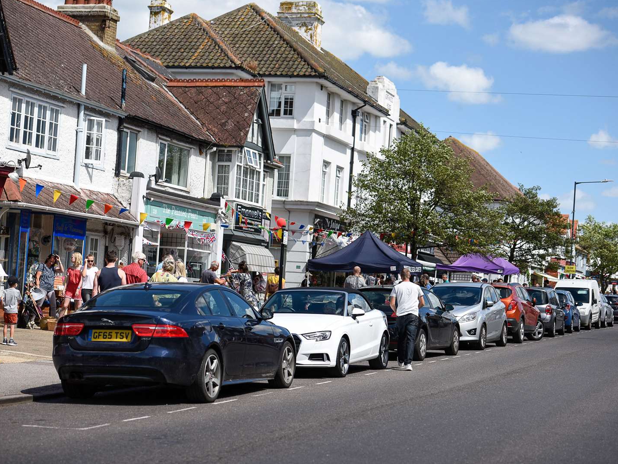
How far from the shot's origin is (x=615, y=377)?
16.2 meters

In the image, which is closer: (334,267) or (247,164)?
(334,267)

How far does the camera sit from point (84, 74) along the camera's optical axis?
24732mm

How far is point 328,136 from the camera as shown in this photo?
41200 mm

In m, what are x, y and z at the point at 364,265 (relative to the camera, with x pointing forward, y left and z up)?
(25.54, -1.60, -0.96)

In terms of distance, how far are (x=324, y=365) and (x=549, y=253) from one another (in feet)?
129

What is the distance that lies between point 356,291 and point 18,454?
9401mm

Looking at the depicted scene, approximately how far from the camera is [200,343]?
1027cm

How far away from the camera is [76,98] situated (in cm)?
2408

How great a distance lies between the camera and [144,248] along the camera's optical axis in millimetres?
27703

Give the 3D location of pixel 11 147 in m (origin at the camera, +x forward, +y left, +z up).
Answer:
(21.92, 7.42, 2.11)

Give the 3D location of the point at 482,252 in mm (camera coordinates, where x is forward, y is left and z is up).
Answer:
(36250, -7101, -838)

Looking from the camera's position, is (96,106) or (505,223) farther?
(505,223)

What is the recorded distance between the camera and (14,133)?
72.8ft

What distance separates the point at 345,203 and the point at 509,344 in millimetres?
19295

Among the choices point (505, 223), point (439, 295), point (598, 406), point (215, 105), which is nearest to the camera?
point (598, 406)

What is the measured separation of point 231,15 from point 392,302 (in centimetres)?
3247

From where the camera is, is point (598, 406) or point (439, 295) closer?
point (598, 406)

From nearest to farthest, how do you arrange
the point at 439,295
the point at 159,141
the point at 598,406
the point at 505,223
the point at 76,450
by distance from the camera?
the point at 76,450
the point at 598,406
the point at 439,295
the point at 159,141
the point at 505,223

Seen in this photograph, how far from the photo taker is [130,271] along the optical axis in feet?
58.6

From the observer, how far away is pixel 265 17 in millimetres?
44127

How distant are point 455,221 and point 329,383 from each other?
72.8 ft

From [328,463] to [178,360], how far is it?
10.8 feet
